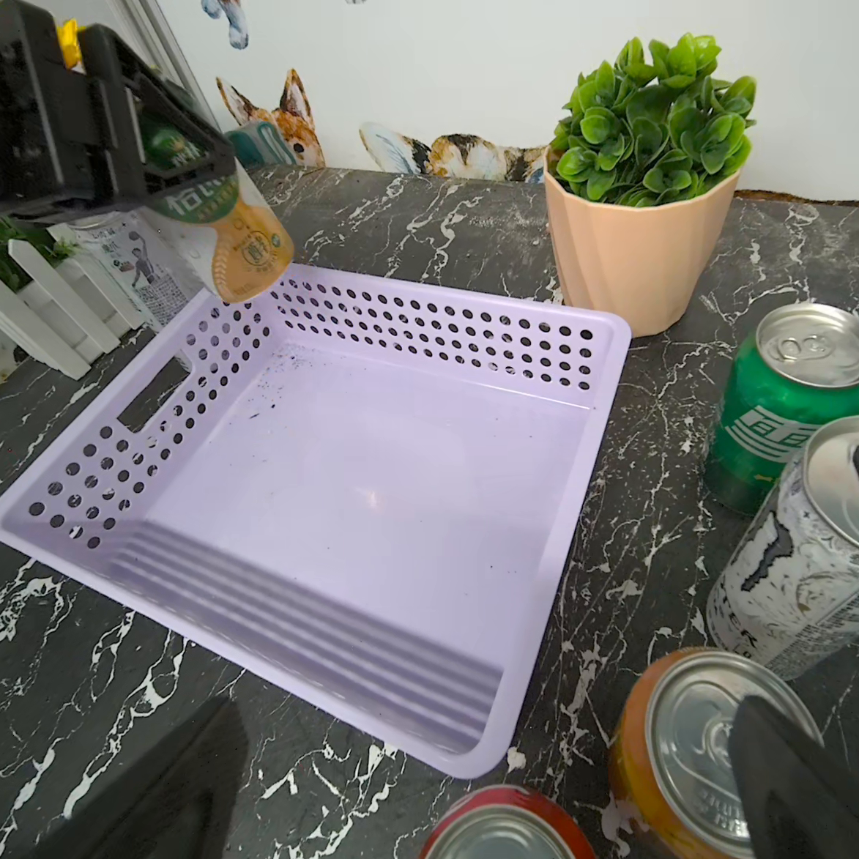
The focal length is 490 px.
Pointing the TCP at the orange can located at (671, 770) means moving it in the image down.
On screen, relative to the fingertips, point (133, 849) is lower.
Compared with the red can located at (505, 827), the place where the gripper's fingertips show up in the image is higher.
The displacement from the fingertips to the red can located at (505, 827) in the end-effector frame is 0.005 metres to the right, 0.084 metres down and 0.025 metres forward.
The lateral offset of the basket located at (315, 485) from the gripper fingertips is 0.136 metres to the left.
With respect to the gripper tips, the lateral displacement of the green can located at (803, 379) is 0.148 metres to the right.
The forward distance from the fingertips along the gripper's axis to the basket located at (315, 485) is 0.262 metres.
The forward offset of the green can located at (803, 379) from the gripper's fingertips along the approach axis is 0.158 metres.
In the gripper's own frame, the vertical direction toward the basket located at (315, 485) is down.
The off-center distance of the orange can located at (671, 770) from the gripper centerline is 0.058 metres to the right.
